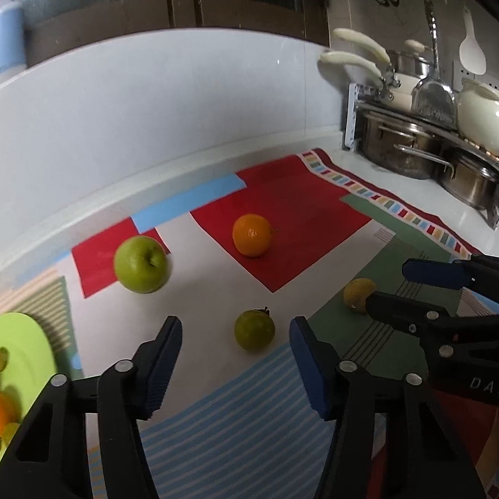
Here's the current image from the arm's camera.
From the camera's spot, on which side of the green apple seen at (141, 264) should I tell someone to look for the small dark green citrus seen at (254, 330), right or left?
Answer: right
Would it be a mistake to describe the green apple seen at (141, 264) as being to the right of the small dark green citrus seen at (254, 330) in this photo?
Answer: yes
